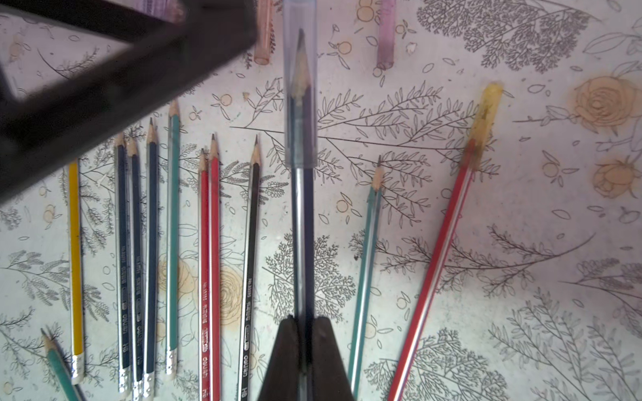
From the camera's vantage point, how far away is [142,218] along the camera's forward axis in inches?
7.70

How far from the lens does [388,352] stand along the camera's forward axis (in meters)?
0.17

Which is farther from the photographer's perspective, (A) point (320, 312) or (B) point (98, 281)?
(B) point (98, 281)

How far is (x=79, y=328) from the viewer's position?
0.20m

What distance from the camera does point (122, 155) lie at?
0.640ft

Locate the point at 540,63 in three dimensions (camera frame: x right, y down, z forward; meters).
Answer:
(0.127, -0.075, 0.163)

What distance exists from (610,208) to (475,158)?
0.07 meters

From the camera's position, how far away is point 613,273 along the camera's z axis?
159 millimetres

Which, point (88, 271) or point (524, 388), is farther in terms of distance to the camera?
point (88, 271)

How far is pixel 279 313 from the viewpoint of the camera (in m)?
0.18

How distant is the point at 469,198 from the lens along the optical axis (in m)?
0.17

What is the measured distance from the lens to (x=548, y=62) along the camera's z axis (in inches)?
6.39

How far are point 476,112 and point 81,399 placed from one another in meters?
0.34

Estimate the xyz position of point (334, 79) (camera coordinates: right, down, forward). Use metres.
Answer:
(0.009, -0.075, 0.178)

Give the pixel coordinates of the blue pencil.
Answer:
(302, 237)

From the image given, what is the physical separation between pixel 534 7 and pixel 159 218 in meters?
0.27

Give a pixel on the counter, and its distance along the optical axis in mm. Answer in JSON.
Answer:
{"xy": [550, 237], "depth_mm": 162}

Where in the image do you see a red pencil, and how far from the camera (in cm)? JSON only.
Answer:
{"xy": [434, 263], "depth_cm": 16.9}

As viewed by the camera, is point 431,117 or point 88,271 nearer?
point 431,117

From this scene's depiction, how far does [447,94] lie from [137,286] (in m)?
0.24
